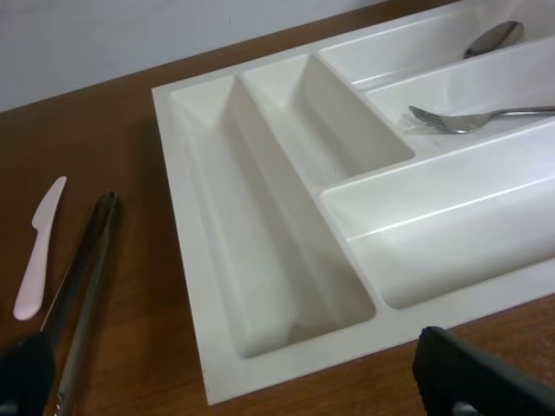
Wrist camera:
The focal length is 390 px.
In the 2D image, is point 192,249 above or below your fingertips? above
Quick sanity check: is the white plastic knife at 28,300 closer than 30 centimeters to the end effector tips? yes
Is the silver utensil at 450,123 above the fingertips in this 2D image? yes
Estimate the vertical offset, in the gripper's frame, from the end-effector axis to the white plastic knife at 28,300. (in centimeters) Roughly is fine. 12 centimeters down
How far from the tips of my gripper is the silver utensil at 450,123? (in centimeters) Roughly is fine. 35 centimeters
